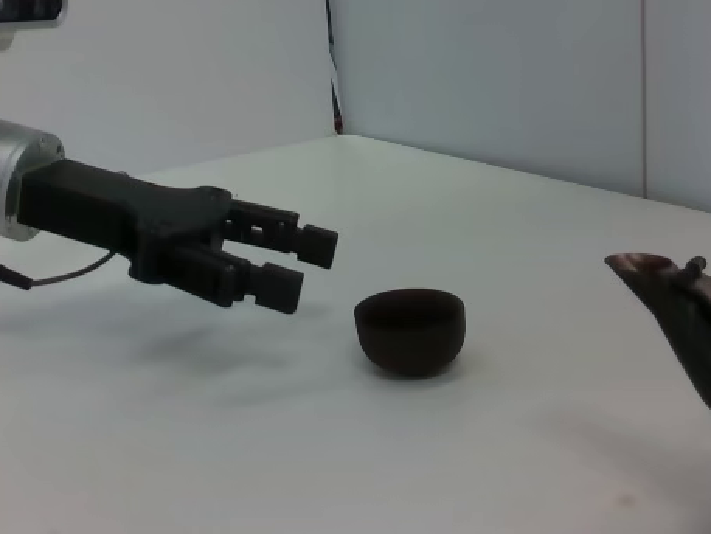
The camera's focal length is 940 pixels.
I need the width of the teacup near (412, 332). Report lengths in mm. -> 49
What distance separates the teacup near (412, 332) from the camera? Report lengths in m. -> 0.420
